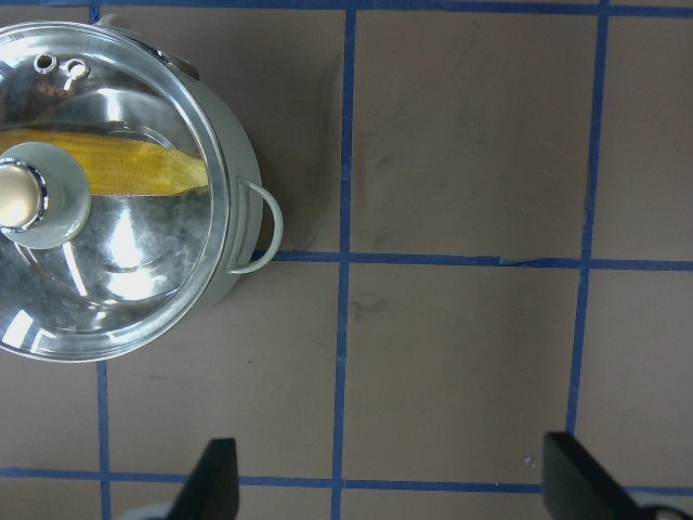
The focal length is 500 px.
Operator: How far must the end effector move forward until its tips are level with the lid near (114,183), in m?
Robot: 0.248
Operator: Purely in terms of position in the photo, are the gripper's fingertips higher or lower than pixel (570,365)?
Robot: lower
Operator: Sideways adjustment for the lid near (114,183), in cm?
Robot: left 20.0
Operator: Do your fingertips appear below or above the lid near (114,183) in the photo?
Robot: below
